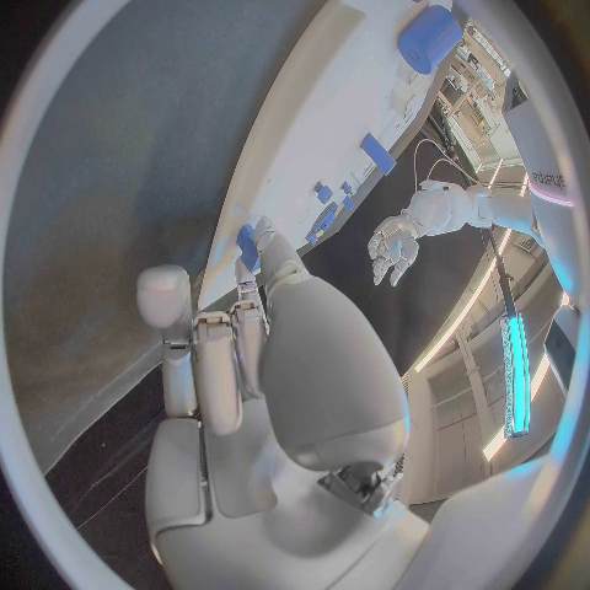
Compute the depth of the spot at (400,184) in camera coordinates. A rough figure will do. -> About 63 cm.
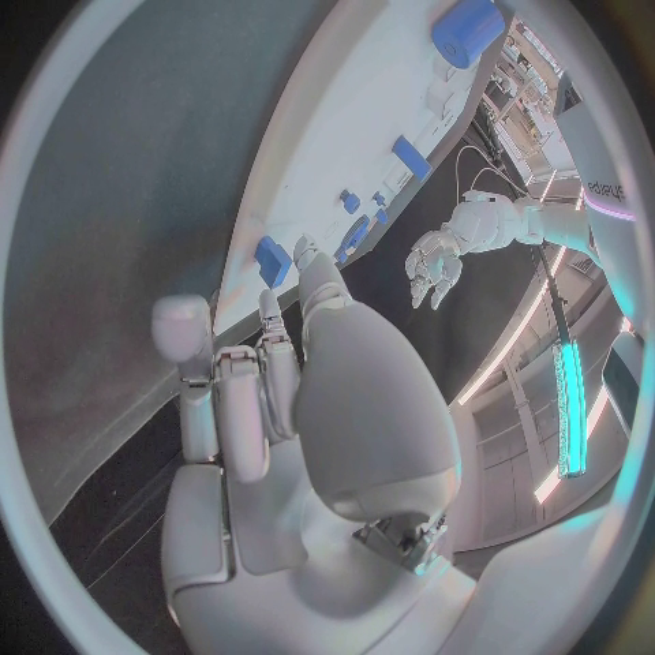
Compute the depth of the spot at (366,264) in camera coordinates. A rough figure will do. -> About 107 cm.
